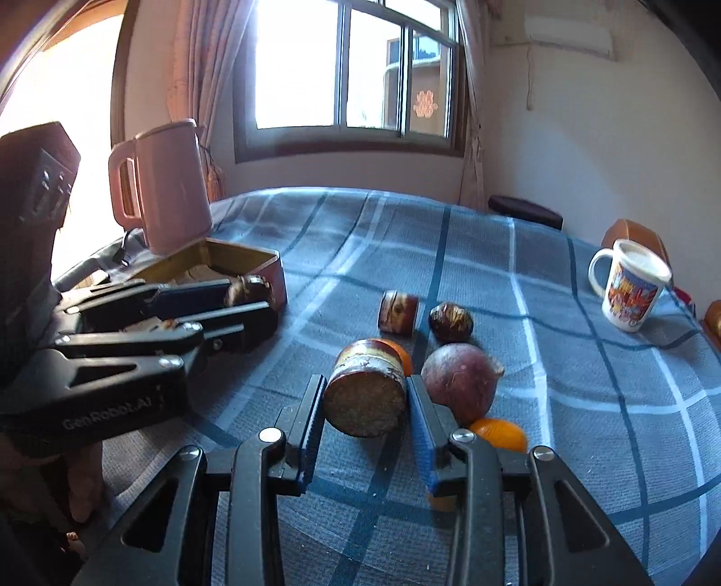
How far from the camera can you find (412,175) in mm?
1732

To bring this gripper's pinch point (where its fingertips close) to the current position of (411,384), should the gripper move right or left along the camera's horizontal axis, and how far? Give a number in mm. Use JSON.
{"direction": "right", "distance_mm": 18}

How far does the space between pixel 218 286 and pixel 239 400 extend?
78 mm

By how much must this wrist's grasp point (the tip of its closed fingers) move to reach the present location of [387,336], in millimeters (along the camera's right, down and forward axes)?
(19, -14, 105)

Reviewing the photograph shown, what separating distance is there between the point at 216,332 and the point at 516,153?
2615mm

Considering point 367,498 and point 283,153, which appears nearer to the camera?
point 367,498

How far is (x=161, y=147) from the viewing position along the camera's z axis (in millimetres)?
299

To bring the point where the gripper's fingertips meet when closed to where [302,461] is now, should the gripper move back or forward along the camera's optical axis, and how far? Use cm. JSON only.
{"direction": "back", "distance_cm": 5.7}

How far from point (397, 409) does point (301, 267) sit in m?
0.27

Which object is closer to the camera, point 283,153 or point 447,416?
point 447,416

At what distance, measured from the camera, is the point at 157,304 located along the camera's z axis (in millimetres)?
124

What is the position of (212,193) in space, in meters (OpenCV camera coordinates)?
(-0.589, -0.456, 0.891)

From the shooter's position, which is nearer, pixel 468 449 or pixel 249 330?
pixel 468 449

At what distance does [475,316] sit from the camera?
0.854 feet

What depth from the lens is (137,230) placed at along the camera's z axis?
1.386ft

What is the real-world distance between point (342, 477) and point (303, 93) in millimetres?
1570

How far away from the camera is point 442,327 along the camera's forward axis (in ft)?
0.74

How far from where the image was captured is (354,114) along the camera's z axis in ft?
4.40

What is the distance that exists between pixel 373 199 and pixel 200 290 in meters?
0.34

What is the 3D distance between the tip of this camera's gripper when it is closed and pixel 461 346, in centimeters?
6.7

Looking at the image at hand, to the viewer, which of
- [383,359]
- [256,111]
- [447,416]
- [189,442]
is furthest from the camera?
[256,111]

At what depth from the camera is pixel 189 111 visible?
0.67 metres

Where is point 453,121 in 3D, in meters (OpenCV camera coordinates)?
(0.727, -1.531, 1.781)

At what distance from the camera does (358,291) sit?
288mm

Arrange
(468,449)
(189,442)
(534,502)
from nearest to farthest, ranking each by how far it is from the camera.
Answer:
(534,502), (468,449), (189,442)

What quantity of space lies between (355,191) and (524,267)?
296 mm

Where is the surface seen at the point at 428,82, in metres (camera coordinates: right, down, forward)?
(0.497, -1.748, 1.545)
